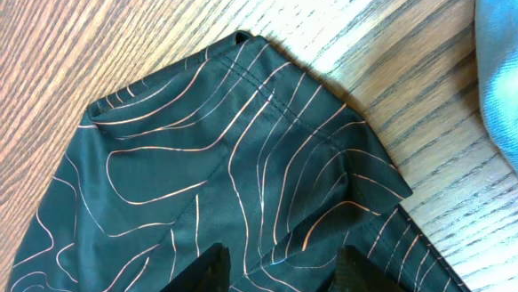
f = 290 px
[request] Does the fabric at <222, 155> lie left or right of the jaws?
[reply] left
[request] Along the gripper's pointing direction, would the fabric at <222, 155> lie beyond a 3.9 cm advance? Return a boolean.
[reply] True
